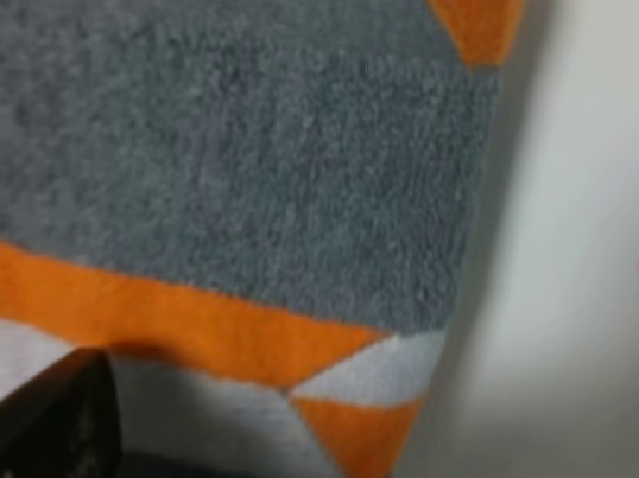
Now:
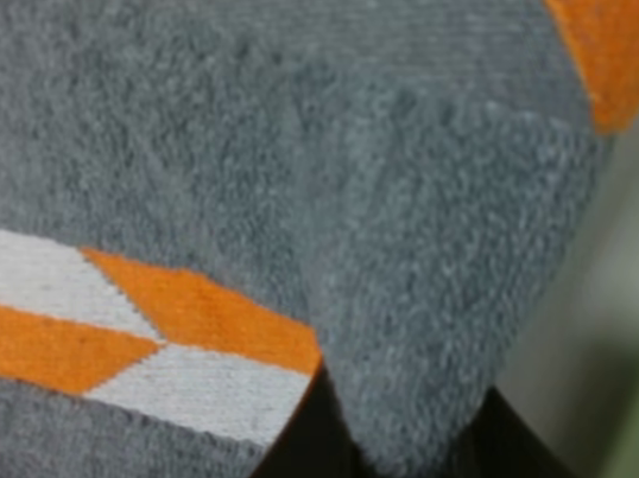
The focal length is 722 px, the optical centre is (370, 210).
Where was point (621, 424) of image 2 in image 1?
out of view
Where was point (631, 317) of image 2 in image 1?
out of view
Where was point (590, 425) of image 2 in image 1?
out of view
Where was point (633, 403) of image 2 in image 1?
out of view
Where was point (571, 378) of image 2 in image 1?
out of view
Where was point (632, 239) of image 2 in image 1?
out of view
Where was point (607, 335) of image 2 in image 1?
out of view
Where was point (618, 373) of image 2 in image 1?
out of view
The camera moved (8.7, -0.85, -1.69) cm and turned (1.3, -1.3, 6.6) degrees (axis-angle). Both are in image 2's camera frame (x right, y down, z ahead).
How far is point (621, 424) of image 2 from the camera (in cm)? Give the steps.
Same point in image 1: out of view, so can't triangulate
Depth: about 17.5 cm
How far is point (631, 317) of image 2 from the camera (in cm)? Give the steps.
Same point in image 1: out of view, so can't triangulate
Depth: about 16.7 cm
